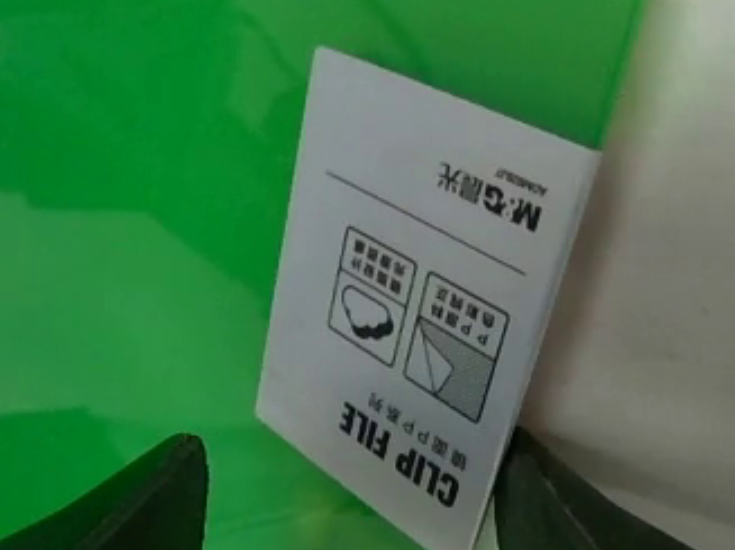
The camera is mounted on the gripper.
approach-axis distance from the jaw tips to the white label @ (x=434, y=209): 2.4cm.
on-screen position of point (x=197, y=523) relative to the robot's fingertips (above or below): Below.
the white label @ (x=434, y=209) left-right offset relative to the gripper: Right 1.4cm.
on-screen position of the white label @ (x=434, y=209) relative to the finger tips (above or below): Above.
